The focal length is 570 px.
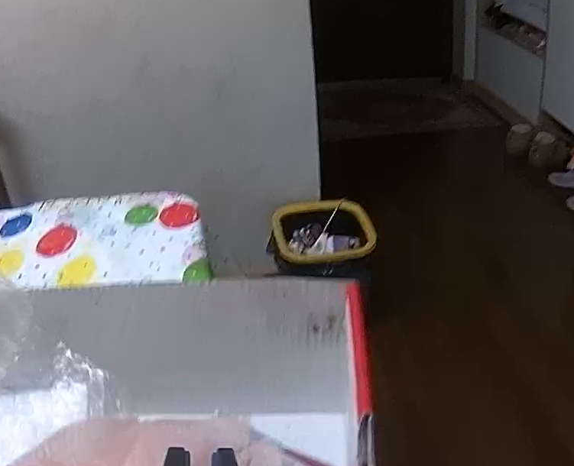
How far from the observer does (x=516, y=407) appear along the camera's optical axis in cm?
118.8

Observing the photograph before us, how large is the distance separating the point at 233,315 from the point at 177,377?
60 mm

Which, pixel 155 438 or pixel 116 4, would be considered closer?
pixel 155 438

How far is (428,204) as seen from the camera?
190.8 cm

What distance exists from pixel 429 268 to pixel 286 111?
64.9 centimetres

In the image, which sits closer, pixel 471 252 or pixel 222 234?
pixel 222 234

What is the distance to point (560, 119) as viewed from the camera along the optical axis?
2.085m

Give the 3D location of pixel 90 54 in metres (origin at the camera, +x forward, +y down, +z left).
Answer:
(1.125, -0.392, 0.401)

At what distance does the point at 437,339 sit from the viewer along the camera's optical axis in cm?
138.5

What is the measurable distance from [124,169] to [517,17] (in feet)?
6.607

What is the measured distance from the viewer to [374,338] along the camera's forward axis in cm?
139.6

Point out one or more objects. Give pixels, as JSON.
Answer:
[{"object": "pink mesh fabric", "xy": [137, 457]}]

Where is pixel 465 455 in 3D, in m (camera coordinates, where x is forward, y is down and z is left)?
(1.089, 0.447, -0.388)

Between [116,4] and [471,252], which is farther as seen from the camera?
[471,252]

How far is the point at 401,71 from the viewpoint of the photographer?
2838 mm

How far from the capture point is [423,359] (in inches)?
52.31

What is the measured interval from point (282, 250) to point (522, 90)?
66.37 inches

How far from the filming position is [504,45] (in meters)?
2.410
